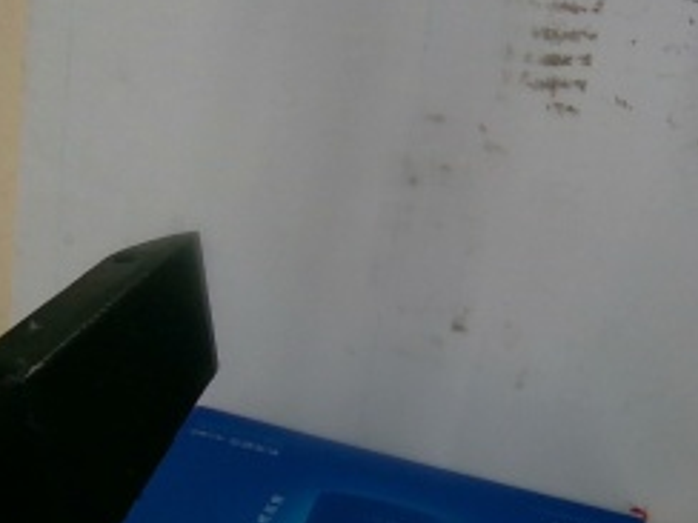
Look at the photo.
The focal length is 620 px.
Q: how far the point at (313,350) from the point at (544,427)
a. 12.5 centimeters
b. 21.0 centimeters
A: a.
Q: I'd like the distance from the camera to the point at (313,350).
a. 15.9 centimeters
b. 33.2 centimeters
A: b.
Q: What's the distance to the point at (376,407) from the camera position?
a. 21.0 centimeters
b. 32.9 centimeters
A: b.
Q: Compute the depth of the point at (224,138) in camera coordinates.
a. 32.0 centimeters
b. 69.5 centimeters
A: a.
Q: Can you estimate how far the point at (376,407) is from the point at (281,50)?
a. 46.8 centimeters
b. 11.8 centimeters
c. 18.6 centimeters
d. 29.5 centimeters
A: c.
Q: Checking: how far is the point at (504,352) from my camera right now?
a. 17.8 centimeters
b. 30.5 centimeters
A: b.
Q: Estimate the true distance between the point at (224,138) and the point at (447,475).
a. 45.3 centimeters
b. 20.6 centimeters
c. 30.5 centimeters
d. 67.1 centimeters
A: b.
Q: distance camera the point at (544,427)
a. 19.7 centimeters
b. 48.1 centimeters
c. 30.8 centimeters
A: c.
